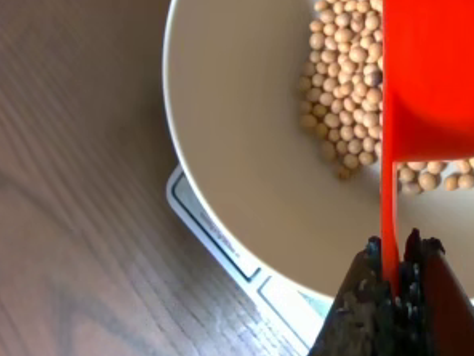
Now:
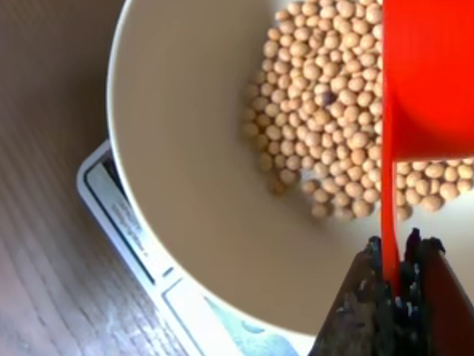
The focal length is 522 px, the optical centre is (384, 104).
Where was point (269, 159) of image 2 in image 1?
[332, 146]
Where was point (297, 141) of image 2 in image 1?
[355, 125]
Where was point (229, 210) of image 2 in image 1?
[299, 200]
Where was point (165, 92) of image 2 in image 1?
[221, 97]
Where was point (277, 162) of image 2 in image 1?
[339, 148]
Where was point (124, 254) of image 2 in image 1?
[218, 257]
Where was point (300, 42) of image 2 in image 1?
[342, 28]
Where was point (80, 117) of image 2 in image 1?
[161, 138]
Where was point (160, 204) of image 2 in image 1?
[231, 201]
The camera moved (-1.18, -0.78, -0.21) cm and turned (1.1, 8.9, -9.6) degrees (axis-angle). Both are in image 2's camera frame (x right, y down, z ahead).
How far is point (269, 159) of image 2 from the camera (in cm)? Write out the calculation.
In image 1: (332, 146)
Lens distortion: small
With the camera's turn undone = (332, 146) rotated by (-1.1, -8.9, 9.6) degrees = (241, 141)
Parallax in x = 241 - 269 = -28 px
Pixels from centre = 241 - 384 = -143 px
Depth = (focal length × move right - pixels from centre × move ahead) / parallax = (522 × (-1.18) - (-143) × (-0.21)) / (-28) = (-615.96 - 30.03) / (-28) = -645.99 / (-28) = 23.1 cm
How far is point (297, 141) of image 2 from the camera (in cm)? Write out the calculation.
In image 1: (355, 125)
Lens distortion: small
With the camera's turn undone = (355, 125) rotated by (-1.1, -8.9, 9.6) degrees = (269, 123)
Parallax in x = 269 - 297 = -28 px
Pixels from centre = 269 - 384 = -115 px
Depth = (focal length × move right - pixels from centre × move ahead) / parallax = (522 × (-1.18) - (-115) × (-0.21)) / (-28) = (-615.96 - 24.15) / (-28) = -640.11 / (-28) = 22.9 cm
